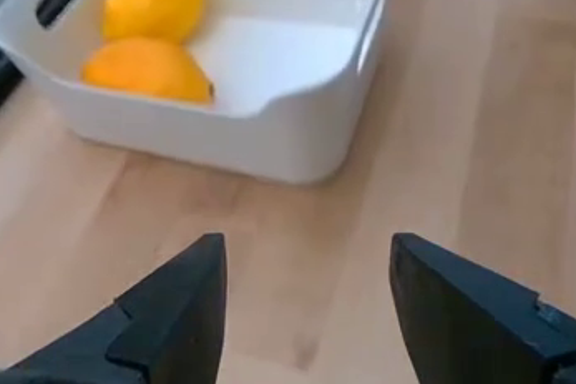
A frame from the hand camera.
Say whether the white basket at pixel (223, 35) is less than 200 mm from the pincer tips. Nope
